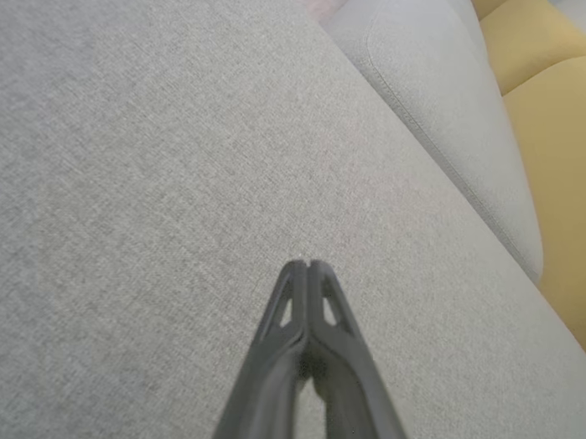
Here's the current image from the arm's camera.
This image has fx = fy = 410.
Where along the depth axis is the spot at pixel (514, 1), counting from the camera? Reply in plain English.

The spot at pixel (514, 1) appears at a camera distance of 2246 millimetres.

What's the depth of the spot at pixel (442, 368) in this frame? Reply in plain English.

The range from the camera to the spot at pixel (442, 368) is 233 millimetres.

Can you tell how far the spot at pixel (271, 421) is from the camera? Reply in plain English.

The distance between the lens and the spot at pixel (271, 421) is 62 millimetres.

Range to the spot at pixel (366, 369)? Reply in plain English.

In camera coordinates, the spot at pixel (366, 369) has a depth of 69 millimetres.

Camera distance of the spot at pixel (15, 259)? Reply in plain English.

Along the camera's viewing axis, the spot at pixel (15, 259) is 122 millimetres out.

Tell me whether the spot at pixel (229, 302) is closer to the camera than the spot at pixel (453, 265).

yes

